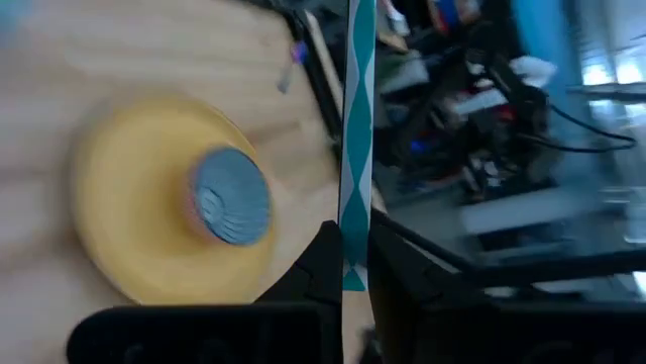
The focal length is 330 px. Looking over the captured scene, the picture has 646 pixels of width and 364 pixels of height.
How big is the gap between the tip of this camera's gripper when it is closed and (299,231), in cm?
48.0

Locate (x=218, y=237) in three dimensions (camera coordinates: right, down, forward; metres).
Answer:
(-0.117, 0.057, 0.359)

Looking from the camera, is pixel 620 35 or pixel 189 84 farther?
pixel 620 35

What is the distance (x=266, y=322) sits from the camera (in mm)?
34

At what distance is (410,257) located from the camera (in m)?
0.08

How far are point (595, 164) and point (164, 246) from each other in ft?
17.16

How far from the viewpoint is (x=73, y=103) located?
0.32 metres

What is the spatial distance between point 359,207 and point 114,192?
1.004 feet

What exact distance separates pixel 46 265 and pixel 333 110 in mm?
658

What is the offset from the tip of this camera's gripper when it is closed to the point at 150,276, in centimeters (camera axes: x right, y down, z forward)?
(-18.4, 7.2, 21.5)

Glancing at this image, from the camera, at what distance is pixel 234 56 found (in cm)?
55.5

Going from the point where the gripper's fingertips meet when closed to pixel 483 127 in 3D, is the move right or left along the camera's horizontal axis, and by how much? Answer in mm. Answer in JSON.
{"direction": "right", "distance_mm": 265}

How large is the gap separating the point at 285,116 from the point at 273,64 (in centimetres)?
11.2

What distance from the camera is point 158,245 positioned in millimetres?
346

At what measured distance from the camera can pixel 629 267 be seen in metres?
0.59

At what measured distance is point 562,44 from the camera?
3745mm

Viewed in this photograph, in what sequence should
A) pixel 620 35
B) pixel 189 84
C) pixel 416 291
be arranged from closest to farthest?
pixel 416 291, pixel 189 84, pixel 620 35

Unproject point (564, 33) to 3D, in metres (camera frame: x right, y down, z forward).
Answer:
(2.761, -1.740, 3.723)

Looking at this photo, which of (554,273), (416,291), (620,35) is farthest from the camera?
(620,35)

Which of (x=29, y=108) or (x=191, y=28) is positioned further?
(x=191, y=28)

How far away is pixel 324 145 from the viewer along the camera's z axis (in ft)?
2.47

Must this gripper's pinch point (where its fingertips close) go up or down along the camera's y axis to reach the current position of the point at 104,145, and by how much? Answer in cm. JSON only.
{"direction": "up", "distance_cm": 5.8}

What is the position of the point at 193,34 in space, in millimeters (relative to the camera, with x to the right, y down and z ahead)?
(-196, -223, 483)

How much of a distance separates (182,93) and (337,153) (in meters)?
0.43

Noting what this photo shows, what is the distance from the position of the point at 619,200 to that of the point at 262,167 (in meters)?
5.08

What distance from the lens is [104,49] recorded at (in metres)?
0.36

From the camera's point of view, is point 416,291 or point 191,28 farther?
point 191,28
